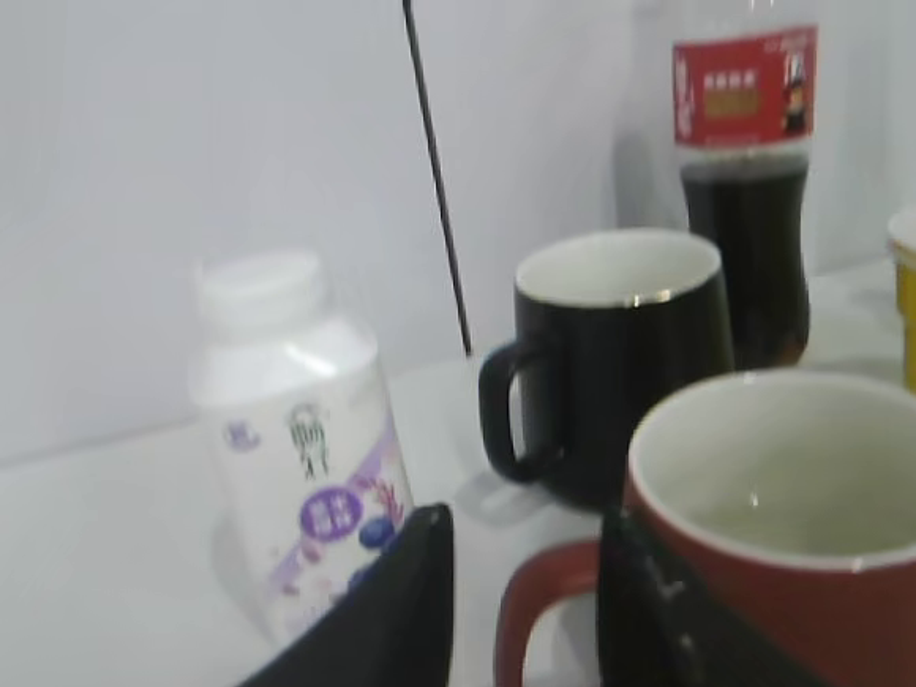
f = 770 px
Query: For alignment with the red cup, what lateral step should the arm take?
Result: 8.4 cm right
Query: In the approach direction, what's the distance between the fingertips and the red cup?
Result: 8.3 cm
